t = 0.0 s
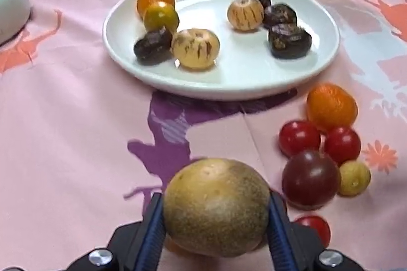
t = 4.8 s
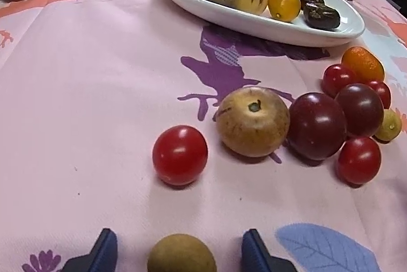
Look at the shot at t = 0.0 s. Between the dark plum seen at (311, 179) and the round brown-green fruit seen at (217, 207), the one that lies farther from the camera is the dark plum.
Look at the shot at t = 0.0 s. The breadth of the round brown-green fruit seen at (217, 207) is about 0.038 m.
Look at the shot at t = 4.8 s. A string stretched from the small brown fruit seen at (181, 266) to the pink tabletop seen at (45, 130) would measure 0.119 m.
